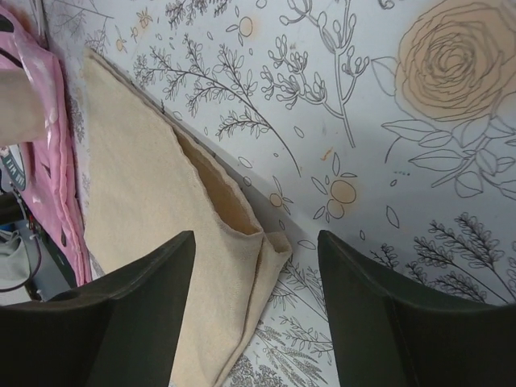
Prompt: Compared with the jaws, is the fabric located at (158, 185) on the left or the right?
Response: left

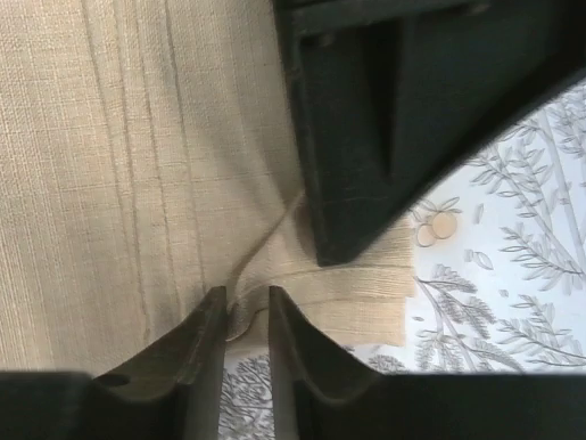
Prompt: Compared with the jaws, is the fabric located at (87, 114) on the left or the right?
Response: left

